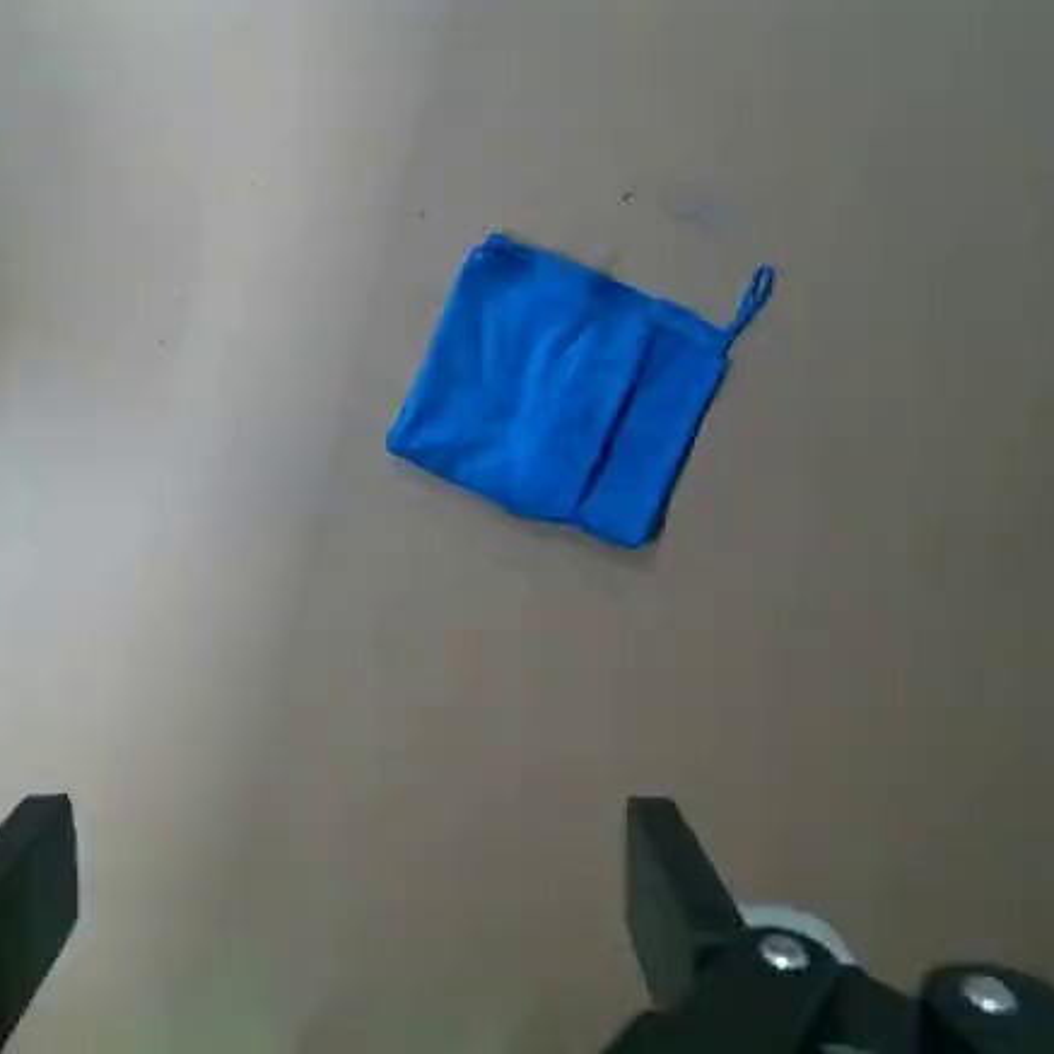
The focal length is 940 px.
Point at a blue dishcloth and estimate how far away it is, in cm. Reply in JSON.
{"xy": [558, 401], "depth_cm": 56.3}
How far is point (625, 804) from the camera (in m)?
0.613
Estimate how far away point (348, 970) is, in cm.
63.7
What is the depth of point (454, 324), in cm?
55.9
